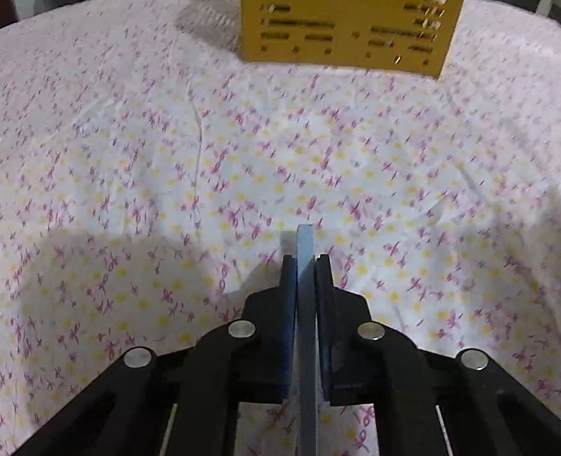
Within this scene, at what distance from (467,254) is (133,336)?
15.4cm

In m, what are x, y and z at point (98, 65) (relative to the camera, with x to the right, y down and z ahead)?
(-0.148, -0.122, 0.214)

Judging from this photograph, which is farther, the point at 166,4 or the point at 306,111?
the point at 166,4

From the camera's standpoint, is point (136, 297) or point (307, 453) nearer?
point (307, 453)

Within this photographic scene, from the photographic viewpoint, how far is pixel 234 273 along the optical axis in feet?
0.455

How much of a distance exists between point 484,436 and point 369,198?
0.420ft

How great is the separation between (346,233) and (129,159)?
12.1cm

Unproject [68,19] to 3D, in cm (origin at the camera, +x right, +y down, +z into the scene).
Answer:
(-25.5, -22.9, 27.5)

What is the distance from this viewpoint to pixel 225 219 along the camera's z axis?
0.498 feet

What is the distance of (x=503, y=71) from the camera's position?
227mm

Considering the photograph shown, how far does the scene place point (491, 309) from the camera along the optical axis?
128mm

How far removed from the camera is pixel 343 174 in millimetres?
166

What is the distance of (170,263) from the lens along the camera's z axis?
0.140 meters

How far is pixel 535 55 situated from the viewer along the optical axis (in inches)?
9.87

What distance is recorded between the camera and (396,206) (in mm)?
157

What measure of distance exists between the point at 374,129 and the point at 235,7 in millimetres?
196

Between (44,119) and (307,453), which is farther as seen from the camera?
(44,119)

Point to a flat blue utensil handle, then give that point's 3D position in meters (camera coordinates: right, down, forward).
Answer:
(307, 354), at (0.009, 0.045, 0.113)
